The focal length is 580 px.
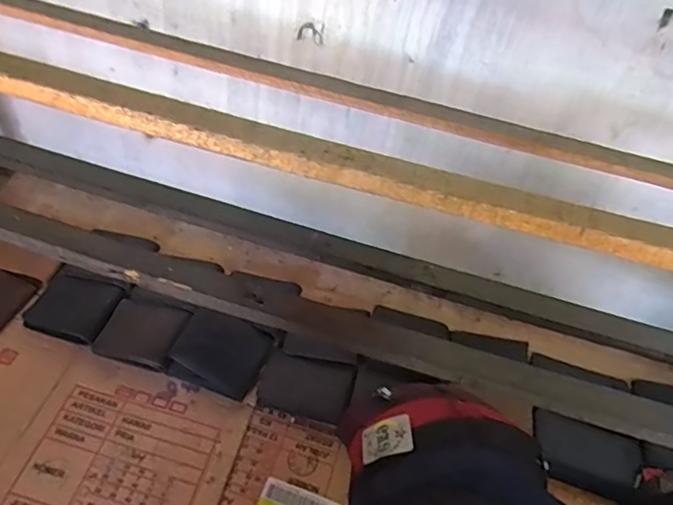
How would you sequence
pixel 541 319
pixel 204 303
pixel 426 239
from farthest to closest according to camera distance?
1. pixel 426 239
2. pixel 541 319
3. pixel 204 303

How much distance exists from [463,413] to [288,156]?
37.8 centimetres

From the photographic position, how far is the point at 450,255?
0.886 m

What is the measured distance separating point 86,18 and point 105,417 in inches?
17.97

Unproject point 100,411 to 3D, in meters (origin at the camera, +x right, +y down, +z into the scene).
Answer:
(-0.293, 0.197, 0.701)

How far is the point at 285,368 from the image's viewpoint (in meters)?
0.778

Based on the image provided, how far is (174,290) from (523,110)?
17.64 inches

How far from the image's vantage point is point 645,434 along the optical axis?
52.6 centimetres

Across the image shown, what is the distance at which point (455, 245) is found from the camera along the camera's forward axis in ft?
2.893

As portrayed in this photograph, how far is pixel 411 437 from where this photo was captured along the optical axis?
0.604m

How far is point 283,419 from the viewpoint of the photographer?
72.6 cm

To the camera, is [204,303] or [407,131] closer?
[204,303]

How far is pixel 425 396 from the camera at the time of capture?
2.119 ft

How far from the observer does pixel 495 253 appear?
880 mm

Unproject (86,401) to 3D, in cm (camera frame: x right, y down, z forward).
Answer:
(-31.3, 18.6, 70.6)

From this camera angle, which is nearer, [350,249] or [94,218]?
[350,249]

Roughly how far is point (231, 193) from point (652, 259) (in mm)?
676

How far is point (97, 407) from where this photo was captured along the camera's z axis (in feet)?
2.311

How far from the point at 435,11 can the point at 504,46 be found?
0.086 m

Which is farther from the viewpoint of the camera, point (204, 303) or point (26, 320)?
point (26, 320)

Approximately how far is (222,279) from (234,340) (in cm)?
18.0

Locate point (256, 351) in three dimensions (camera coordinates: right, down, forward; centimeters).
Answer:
(-10.4, 12.9, 74.4)

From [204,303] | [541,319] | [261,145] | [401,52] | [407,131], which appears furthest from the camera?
[407,131]
